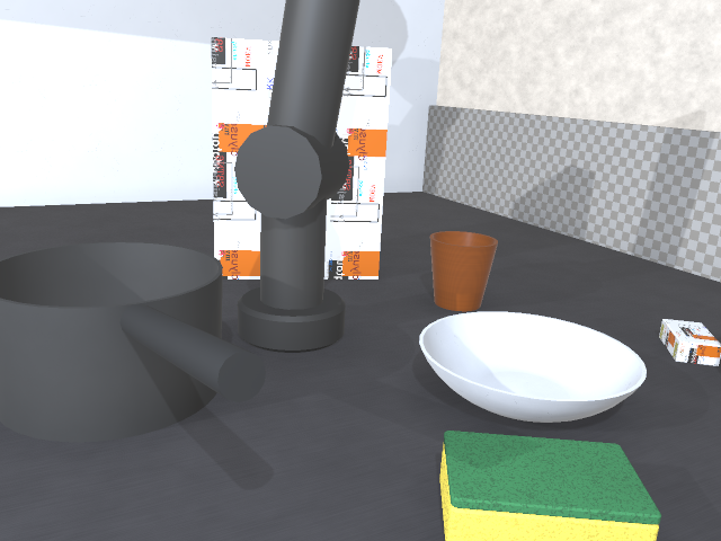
is the sponge located at column 541, row 490 more distant from the lens than the box located at column 690, row 343
(A) No
(B) Yes
Answer: A
Is it the case that the bowl located at column 531, row 365 is closer to the camera than the cup located at column 461, row 268?
(A) No
(B) Yes
Answer: B
If you measured straight from the sponge located at column 541, row 490 to the box located at column 690, row 343 with a ruler, what would you get?
(A) 7.5 in
(B) 13.3 in
Answer: B
